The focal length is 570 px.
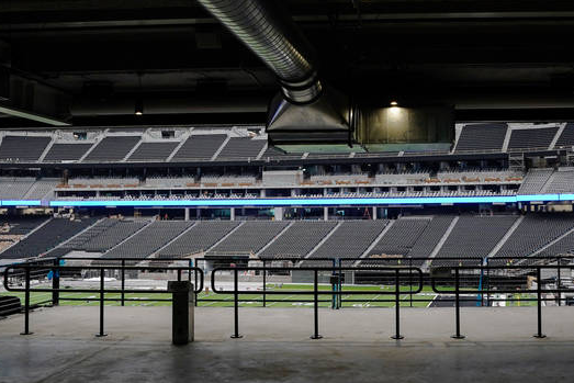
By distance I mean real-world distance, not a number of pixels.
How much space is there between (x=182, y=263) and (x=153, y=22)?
1121 inches

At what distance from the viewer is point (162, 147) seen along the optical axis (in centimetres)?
4764

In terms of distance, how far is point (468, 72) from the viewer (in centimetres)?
783

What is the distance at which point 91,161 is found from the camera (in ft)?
157

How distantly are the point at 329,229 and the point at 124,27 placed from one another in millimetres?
31049

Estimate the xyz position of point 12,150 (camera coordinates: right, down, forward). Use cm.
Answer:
(-2088, -333, 4989)

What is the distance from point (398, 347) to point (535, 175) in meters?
32.7

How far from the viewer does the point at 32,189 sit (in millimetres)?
48358

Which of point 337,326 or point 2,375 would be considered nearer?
point 2,375

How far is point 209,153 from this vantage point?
45564mm

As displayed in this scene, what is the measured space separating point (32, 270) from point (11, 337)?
0.95 meters

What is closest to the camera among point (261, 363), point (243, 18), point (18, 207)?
point (243, 18)

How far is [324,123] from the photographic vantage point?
7.20 metres

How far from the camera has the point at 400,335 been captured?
287 inches

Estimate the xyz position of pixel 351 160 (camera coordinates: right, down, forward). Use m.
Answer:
(4.77, -2.21, 41.11)

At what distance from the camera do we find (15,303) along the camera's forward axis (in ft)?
35.9

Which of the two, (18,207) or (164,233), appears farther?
(18,207)

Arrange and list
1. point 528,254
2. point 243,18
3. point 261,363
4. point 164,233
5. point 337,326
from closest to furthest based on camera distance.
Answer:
point 243,18 < point 261,363 < point 337,326 < point 528,254 < point 164,233

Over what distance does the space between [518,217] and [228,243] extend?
18429 mm

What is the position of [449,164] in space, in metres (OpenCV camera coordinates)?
(11.61, -1.92, 39.62)

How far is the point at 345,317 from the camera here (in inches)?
347

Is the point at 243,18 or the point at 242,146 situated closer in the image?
the point at 243,18

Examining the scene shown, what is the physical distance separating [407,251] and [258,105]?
2461cm
